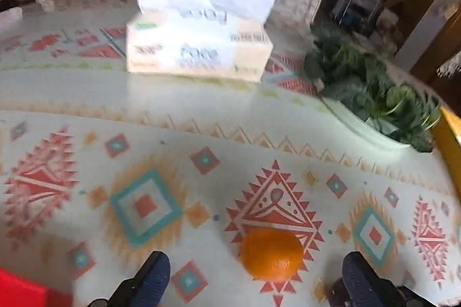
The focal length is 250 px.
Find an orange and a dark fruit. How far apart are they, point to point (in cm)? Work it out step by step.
Orange: at (272, 255), depth ≈ 12.3 cm
Dark fruit: at (337, 295), depth ≈ 13.9 cm
Difference in the image plane ≈ 5.5 cm
Depth difference = 13.9 - 12.3 = 1.6 cm
Straight-line distance = √(difference in the image plane² + depth difference²) = √(5.5² + 1.6²) = 5.7 cm
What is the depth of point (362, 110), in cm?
23.9
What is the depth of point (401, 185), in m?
0.238
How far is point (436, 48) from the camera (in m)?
1.695
